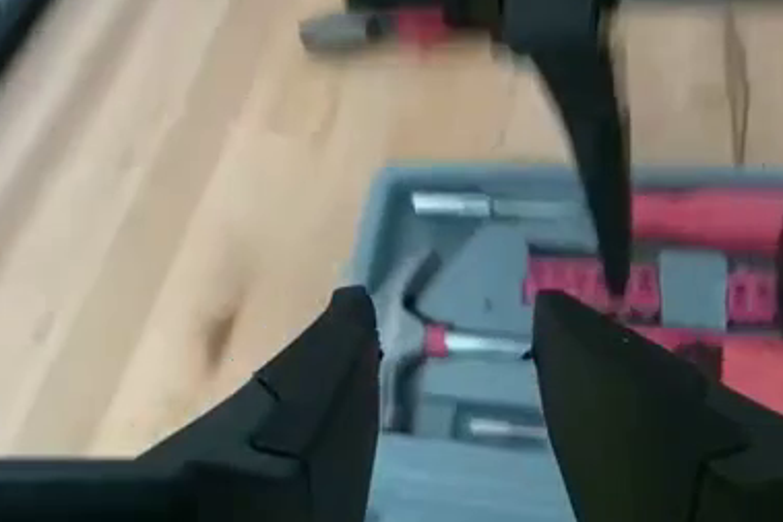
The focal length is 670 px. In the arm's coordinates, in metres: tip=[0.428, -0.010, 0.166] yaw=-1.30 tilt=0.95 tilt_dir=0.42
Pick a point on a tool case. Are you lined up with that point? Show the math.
Tool case: pixel (470, 514)
Spot straight below the gripper: (522, 502)
Gap right in the image ~ -0.019 m
Gap up in the image ~ -0.003 m
Image right, in the arm's axes = (cos(yaw), sin(yaw)) = (cos(-1.30), sin(-1.30)) = (0.267, -0.964)
Image up, in the arm's axes = (-sin(yaw), cos(yaw)) = (0.964, 0.267)
Move = gap right * image right + gap up * image up = -0.019 * (0.267, -0.964) + (-0.003) * (0.964, 0.267) = (-0.008, 0.018) m
Goal = tip + move = (0.428, -0.010) + (-0.008, 0.018) = (0.420, 0.008) m
Length of the move = sqrt((-0.008)**2 + 0.018**2) = 0.01970 m
Lined up (within 0.02 m)? 0.01970 < 0.02, so yes
